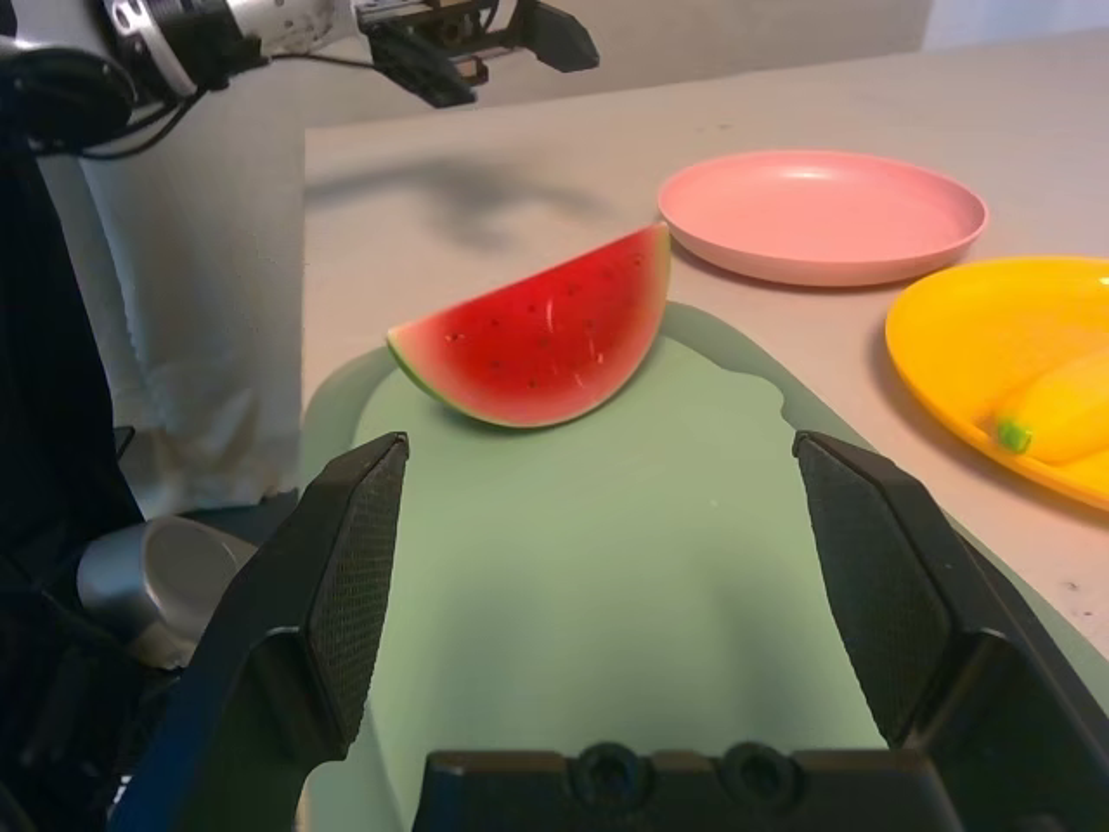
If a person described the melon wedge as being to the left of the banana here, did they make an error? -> no
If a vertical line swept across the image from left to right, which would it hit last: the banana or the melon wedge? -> the banana
